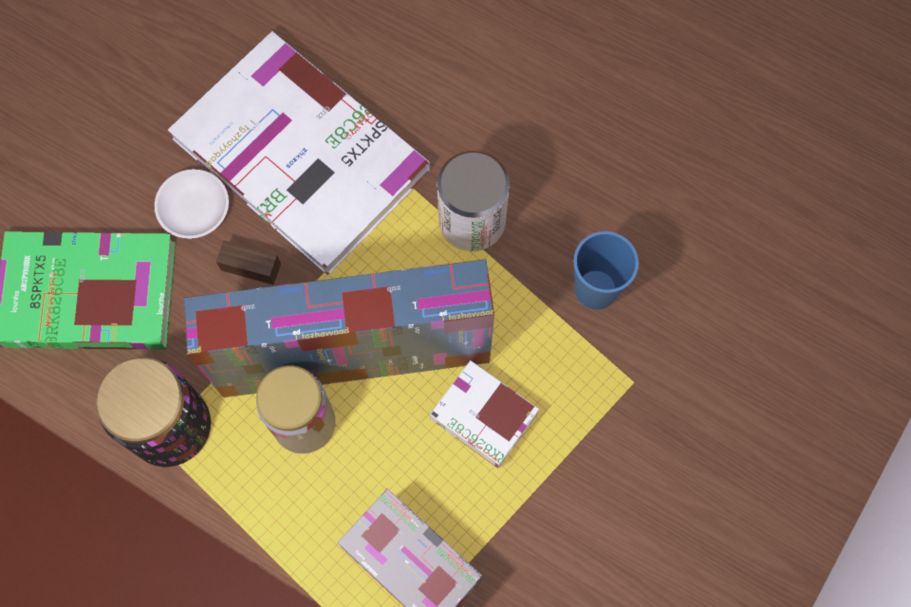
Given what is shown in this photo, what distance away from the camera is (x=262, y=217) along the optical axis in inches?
52.98

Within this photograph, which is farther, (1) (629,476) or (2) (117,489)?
(2) (117,489)

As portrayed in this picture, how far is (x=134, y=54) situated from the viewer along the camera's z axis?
1409 mm

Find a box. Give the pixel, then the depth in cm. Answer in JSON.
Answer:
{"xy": [408, 556], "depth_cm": 116.7}

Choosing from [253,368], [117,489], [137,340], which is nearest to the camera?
[253,368]

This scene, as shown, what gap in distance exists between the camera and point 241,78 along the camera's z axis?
53.92 inches

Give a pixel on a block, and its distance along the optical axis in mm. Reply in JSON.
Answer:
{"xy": [248, 262], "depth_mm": 1301}

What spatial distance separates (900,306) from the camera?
131.9 cm

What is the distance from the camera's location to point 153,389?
3.782 feet

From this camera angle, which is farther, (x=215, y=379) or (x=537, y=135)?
(x=537, y=135)

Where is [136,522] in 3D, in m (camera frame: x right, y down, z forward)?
(-0.525, 0.359, 2.000)

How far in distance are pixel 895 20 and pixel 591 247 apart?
48.6 cm

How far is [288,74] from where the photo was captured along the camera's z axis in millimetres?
1371

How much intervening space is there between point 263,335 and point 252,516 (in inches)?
9.18

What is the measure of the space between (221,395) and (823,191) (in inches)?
27.43

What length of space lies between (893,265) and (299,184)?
0.66 meters

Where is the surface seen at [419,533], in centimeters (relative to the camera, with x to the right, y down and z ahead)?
(-3.4, 22.2, 117.4)

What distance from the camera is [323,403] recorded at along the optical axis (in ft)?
3.85

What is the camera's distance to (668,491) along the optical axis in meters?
1.26
